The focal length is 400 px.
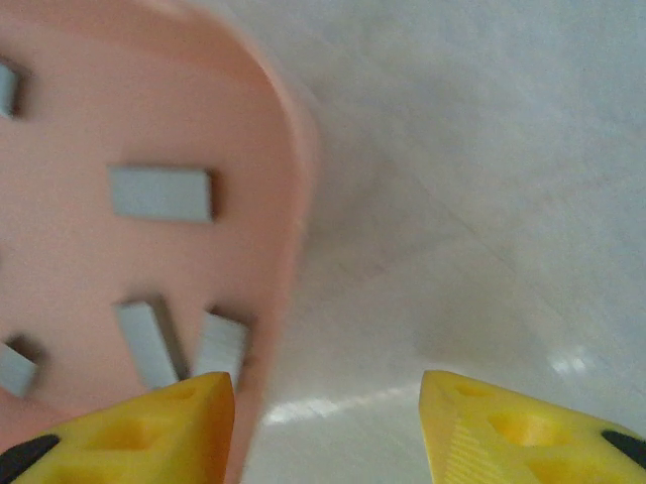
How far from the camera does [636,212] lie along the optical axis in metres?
0.082

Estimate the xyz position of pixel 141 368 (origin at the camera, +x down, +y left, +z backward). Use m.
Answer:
(0.039, 0.054, -0.121)

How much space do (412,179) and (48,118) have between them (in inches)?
3.71

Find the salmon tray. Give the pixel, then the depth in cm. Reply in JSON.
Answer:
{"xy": [288, 182], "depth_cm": 9.4}

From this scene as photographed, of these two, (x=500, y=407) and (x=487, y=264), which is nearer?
(x=500, y=407)

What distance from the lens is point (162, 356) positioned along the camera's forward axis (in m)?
0.115

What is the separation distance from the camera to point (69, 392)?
13.2 centimetres

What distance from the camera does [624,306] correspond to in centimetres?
8.8

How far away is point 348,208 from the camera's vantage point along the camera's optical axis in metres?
0.095

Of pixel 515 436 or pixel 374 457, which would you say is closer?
pixel 515 436

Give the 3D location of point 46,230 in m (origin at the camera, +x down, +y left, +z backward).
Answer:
(-0.004, 0.079, -0.114)

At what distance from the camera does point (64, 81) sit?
0.098 m

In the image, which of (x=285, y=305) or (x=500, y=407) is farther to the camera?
(x=285, y=305)

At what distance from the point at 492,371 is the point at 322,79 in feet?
0.268

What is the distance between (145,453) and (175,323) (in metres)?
0.058

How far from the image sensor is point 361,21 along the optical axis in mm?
82

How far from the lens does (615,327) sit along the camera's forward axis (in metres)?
0.090

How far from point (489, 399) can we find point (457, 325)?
26 millimetres
